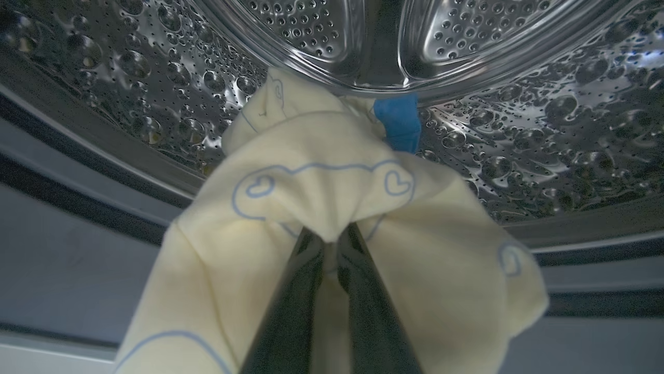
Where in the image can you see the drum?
[519, 135]

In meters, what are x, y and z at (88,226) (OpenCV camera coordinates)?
(-0.112, 0.021, 0.112)

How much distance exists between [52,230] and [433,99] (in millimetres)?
381

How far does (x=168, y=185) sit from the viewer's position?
5.73 inches

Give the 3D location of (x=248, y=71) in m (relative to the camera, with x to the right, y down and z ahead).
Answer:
(-0.104, -0.135, 0.315)

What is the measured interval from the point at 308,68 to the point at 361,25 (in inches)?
3.57

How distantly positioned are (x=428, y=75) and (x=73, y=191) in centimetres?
37.2

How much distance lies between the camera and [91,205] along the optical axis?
0.115 metres

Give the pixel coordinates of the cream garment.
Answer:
[321, 191]

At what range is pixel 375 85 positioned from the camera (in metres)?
0.371

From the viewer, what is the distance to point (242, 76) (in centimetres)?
30.7

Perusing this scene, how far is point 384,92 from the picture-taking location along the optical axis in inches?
14.45

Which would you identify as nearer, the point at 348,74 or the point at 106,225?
the point at 106,225

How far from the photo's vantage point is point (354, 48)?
33.3 centimetres

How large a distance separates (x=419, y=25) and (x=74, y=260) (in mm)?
370

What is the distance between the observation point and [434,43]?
318mm

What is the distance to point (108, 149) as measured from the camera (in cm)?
12.5

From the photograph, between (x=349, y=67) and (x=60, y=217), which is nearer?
(x=60, y=217)
